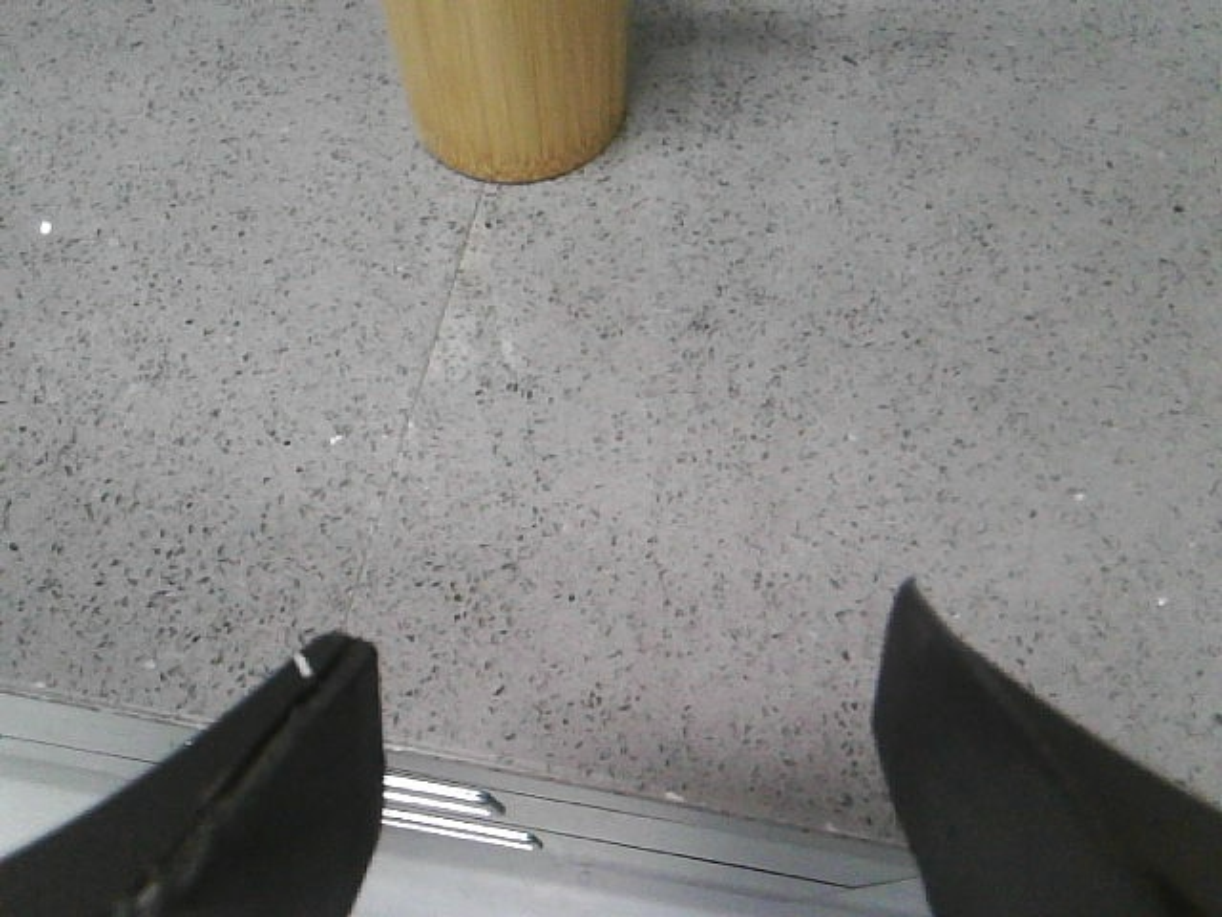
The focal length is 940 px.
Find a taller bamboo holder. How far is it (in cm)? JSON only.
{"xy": [516, 81], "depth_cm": 29.5}
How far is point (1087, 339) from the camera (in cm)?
29.9
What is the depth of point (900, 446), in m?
0.283
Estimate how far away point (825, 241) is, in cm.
32.0
